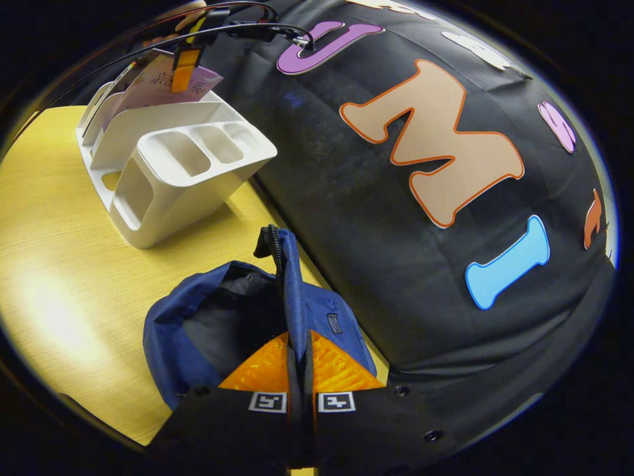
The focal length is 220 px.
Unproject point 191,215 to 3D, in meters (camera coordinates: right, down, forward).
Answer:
(-0.191, -0.041, 0.283)

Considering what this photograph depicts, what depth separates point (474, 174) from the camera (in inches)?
13.23

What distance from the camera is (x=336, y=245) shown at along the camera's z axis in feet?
1.751

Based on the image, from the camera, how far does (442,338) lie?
49.1cm

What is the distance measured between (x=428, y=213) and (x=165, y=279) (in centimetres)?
50.1

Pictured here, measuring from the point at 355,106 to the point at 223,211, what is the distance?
396 millimetres

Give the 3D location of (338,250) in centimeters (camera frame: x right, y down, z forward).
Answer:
(5.5, 3.7, 53.7)

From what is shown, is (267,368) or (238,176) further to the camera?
(238,176)

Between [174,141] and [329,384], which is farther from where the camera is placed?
[174,141]

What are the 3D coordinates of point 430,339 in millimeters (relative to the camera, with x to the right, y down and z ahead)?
(352, 344, 507)

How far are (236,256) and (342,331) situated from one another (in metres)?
0.249

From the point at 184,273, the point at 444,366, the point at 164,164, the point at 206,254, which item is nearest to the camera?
the point at 164,164

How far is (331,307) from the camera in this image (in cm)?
36.6

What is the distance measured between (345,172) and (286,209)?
0.658ft

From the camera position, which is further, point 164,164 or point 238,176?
point 238,176

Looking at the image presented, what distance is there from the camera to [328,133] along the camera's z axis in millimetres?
439

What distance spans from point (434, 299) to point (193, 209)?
0.575 meters

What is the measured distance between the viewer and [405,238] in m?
0.457

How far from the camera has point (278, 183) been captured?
0.550 meters

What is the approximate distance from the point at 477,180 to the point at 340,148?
318 mm

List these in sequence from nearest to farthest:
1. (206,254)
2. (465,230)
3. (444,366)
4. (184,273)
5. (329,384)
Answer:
(329,384)
(184,273)
(206,254)
(465,230)
(444,366)

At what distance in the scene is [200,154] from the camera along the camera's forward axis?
0.717 ft

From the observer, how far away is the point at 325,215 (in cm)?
52.1
